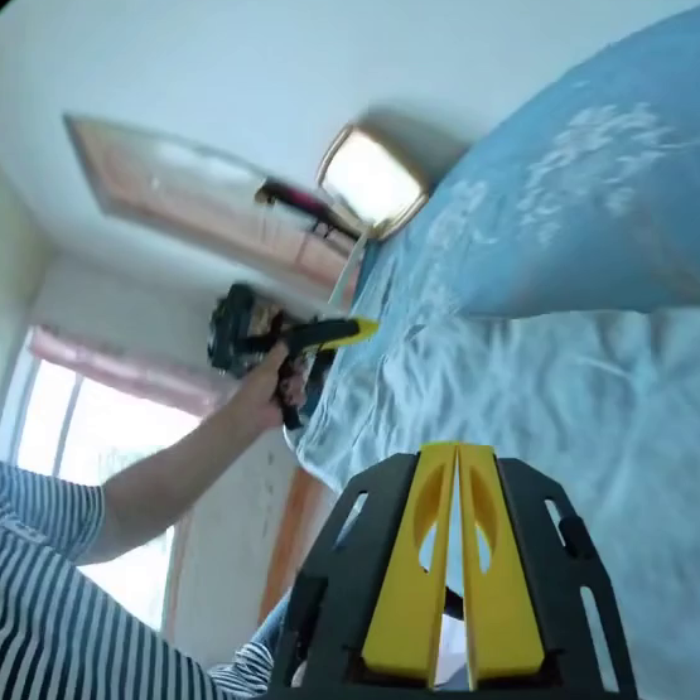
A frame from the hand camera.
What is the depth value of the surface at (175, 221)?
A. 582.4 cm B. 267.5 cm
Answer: B
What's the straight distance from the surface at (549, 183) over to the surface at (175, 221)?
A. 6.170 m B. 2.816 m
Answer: B
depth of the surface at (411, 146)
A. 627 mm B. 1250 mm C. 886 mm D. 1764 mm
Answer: B
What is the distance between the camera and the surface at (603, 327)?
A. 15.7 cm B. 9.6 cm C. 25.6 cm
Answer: C
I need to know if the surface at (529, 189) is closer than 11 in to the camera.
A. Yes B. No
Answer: B
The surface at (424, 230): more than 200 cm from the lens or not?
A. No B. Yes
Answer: A
